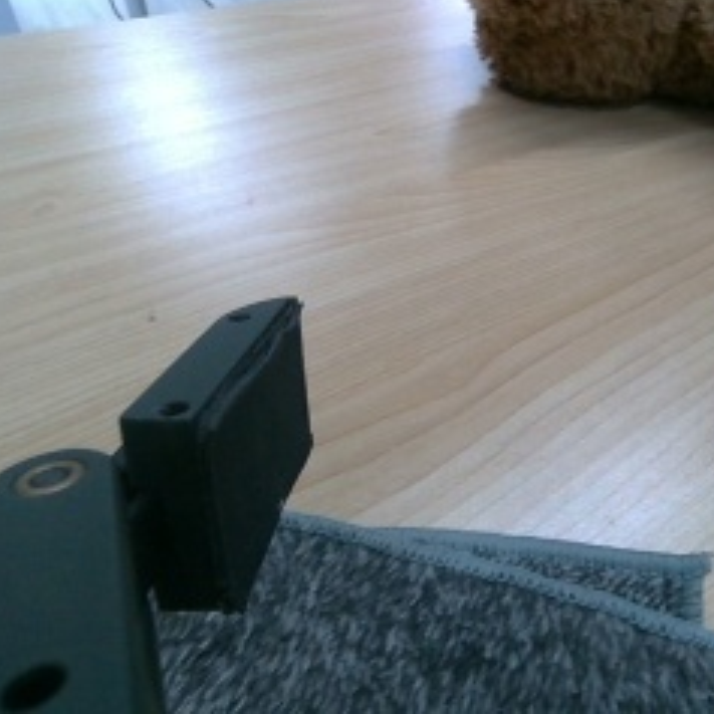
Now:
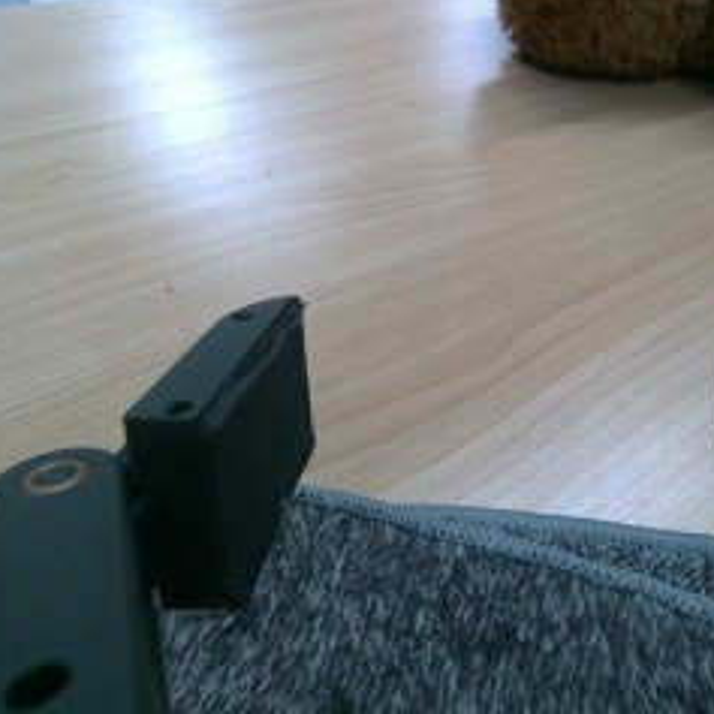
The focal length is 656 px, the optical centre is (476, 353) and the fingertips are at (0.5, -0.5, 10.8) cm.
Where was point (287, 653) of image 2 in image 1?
[262, 674]
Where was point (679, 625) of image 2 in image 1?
[638, 641]
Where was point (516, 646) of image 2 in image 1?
[483, 664]
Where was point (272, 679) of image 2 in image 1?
[248, 700]
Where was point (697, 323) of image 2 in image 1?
[666, 345]
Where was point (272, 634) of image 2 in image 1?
[248, 656]
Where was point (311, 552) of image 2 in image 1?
[287, 576]
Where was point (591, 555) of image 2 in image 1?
[556, 575]
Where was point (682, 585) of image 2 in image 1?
[642, 603]
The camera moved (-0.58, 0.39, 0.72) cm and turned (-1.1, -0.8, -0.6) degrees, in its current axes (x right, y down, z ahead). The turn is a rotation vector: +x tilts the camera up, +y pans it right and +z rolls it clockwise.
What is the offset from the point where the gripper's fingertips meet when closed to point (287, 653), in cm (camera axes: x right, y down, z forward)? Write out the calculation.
Match in image 1: (262, 674)
Lens distortion: small
With the camera's turn undone = (262, 674) rotated by (1.1, 0.8, 0.6) degrees = (271, 655)
Disparity in x = 271 - 287 = -16 px
Pixels from centre = 271 - 476 = -205 px
Depth = (focal length * move right - pixels from centre * move ahead) / disparity = (656 * (-0.58) - (-205) * 0.72) / (-16) = (-380.48 - (-147.6)) / (-16) = -232.88 / (-16) = 14.6 cm
Right of the camera = (x - centre x) * depth / focal length = (287 - 476) * 14.6 / 656 = -4.2 cm
Down from the camera = (y - centre y) * depth / focal length = (653 - 353) * 14.6 / 656 = 6.7 cm
Offset = (right, down, depth) - fingertips = (-4.2, 6.7, 14.6) - (0.5, -0.5, 10.8) = (-4.7, 7.2, 3.8) cm
Would closing now pinch that exact spot? no
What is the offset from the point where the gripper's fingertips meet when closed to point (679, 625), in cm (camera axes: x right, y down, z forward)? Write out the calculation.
Match in image 1: (638, 641)
Lens distortion: small
With the camera's turn undone = (638, 641) rotated by (1.1, 0.8, 0.6) degrees = (643, 629)
Disparity in x = 643 - 679 = -36 px
Pixels from centre = 643 - 476 = 167 px
Depth = (focal length * move right - pixels from centre * move ahead) / disparity = (656 * (-0.58) - 167 * 0.72) / (-36) = (-380.48 - 120.24) / (-36) = -500.72 / (-36) = 13.9 cm
Right of the camera = (x - centre x) * depth / focal length = (679 - 476) * 13.9 / 656 = 4.3 cm
Down from the camera = (y - centre y) * depth / focal length = (625 - 353) * 13.9 / 656 = 5.8 cm
Offset = (right, down, depth) - fingertips = (4.3, 5.8, 13.9) - (0.5, -0.5, 10.8) = (3.8, 6.3, 3.1) cm
Would closing now pinch that exact spot? no
